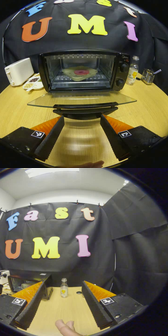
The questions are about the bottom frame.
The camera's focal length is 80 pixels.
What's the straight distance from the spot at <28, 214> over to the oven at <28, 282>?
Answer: 111 cm
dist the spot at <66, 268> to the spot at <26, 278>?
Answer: 49 cm
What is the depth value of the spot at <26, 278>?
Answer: 42 cm
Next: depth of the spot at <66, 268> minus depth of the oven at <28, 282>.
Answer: 41 cm
